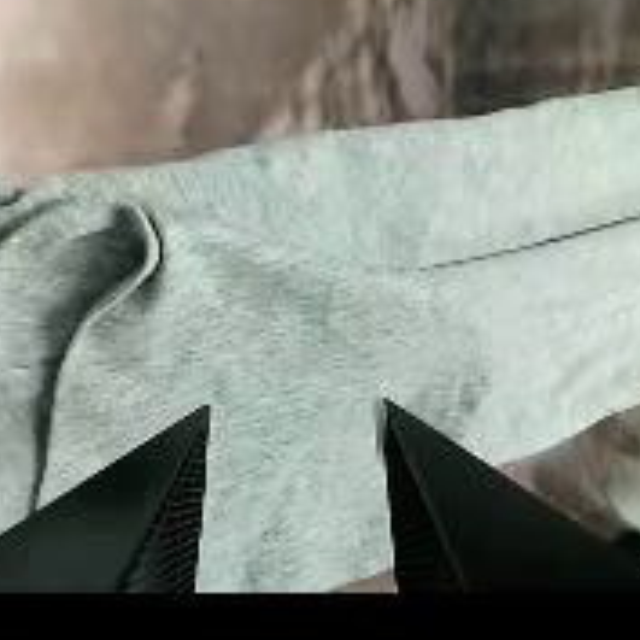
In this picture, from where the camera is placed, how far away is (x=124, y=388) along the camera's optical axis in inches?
9.89

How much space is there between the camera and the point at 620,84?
345mm

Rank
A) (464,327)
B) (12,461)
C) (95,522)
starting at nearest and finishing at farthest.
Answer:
(95,522) → (12,461) → (464,327)

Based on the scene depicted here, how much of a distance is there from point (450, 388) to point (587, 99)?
0.403 ft

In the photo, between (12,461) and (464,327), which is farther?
(464,327)

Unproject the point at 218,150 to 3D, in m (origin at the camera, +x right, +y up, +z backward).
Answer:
(-0.029, 0.049, -0.247)

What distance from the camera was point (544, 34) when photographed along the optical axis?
1.018 feet

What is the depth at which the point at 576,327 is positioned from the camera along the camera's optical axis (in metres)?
0.38

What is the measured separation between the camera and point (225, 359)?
0.27 meters

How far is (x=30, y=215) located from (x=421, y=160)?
0.13m

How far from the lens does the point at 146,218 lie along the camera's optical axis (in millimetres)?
232

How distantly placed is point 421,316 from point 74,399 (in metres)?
0.13

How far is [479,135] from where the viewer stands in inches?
11.99

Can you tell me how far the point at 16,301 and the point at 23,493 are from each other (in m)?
0.06

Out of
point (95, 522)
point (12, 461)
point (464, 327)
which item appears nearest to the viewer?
point (95, 522)

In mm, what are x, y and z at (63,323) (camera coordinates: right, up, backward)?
(-70, -1, -234)

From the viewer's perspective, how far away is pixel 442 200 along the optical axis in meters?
0.30

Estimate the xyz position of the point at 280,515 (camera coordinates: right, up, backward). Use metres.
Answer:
(-0.014, -0.070, -0.314)

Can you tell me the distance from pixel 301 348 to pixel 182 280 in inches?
2.24

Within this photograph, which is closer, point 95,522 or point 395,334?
point 95,522

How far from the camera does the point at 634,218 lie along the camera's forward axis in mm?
381

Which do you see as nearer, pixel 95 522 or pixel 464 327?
pixel 95 522

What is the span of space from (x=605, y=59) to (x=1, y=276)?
241 mm
